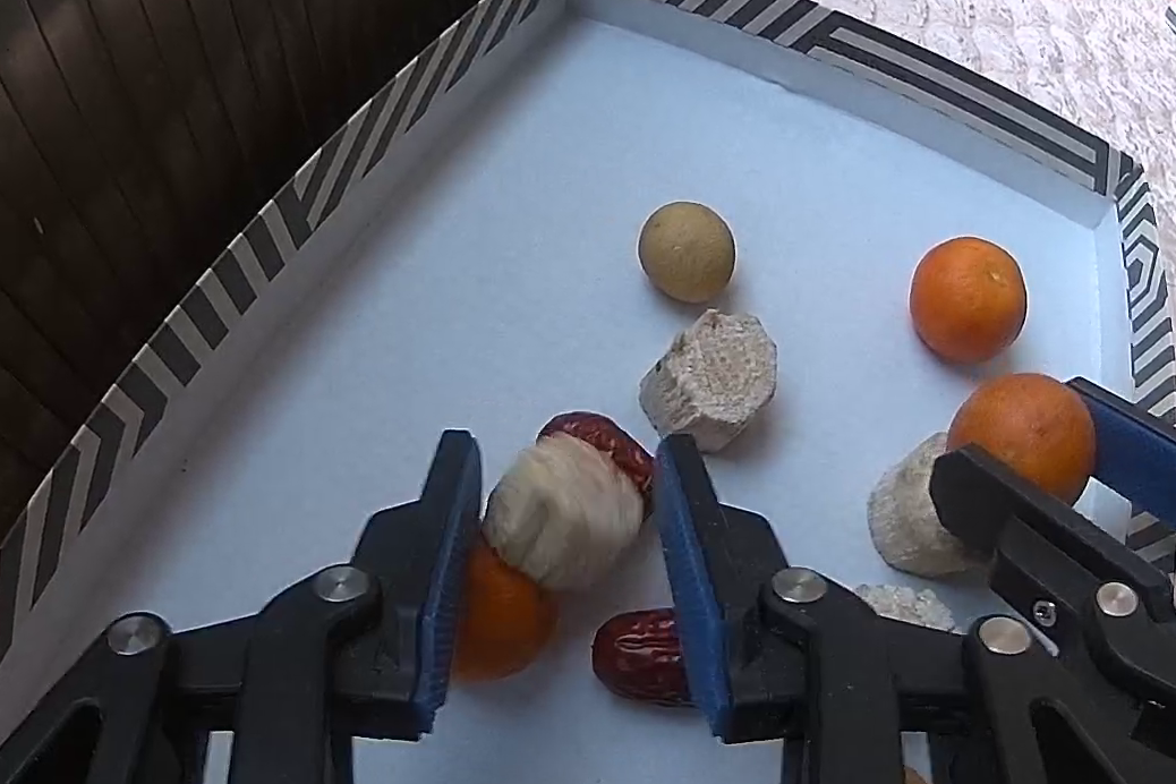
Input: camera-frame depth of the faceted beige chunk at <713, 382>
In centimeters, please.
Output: ~14.6 cm
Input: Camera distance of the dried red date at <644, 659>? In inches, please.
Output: ~4.5 in
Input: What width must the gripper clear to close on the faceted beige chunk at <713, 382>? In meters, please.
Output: ~0.033 m
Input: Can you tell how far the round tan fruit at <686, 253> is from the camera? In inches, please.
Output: ~6.5 in
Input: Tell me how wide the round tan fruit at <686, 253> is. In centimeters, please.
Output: ~2.4 cm
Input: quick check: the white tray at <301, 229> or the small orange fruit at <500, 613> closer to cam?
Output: the small orange fruit
